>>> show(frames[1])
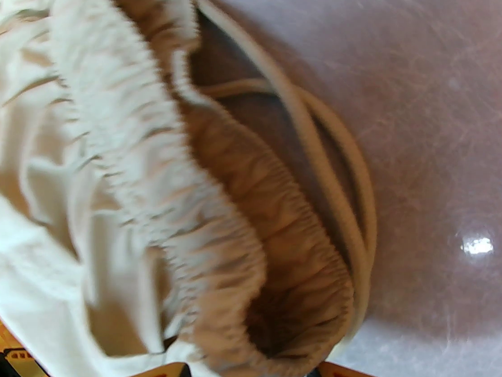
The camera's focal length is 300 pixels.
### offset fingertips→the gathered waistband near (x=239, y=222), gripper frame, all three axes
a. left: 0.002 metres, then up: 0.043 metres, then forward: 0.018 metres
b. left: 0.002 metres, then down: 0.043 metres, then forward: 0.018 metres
a. left: 0.002 metres, then up: 0.043 metres, then forward: 0.018 metres

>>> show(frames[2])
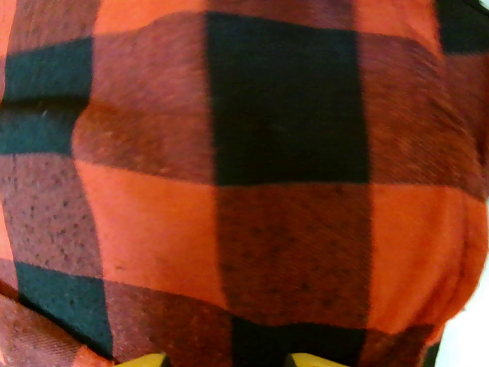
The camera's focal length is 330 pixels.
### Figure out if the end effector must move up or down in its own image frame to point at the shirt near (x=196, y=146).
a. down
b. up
b. up

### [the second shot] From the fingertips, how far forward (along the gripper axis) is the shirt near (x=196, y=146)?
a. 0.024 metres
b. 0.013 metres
a. 0.024 metres

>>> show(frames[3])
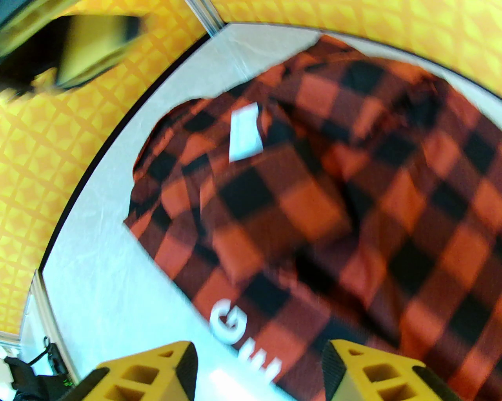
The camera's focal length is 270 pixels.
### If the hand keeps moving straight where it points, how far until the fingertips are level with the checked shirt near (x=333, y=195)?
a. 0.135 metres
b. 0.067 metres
a. 0.135 metres

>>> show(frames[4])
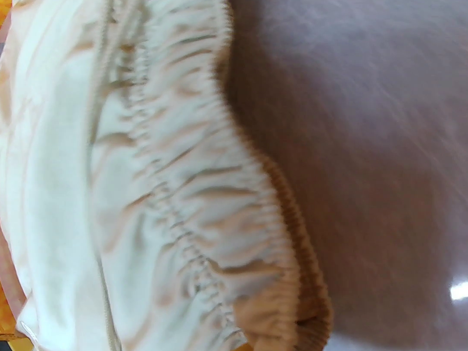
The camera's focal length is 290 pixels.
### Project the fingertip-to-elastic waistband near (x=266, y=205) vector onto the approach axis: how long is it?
0.018 metres

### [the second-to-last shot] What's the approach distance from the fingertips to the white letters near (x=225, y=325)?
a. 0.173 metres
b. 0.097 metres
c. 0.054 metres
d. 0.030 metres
b. 0.097 metres

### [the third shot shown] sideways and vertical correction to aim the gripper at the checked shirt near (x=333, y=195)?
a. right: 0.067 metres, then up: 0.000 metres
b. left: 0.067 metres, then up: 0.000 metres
a. right: 0.067 metres, then up: 0.000 metres

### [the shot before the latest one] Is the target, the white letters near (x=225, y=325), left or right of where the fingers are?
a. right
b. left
b. left

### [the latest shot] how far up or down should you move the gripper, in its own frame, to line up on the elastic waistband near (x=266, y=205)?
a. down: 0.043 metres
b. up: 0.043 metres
b. up: 0.043 metres

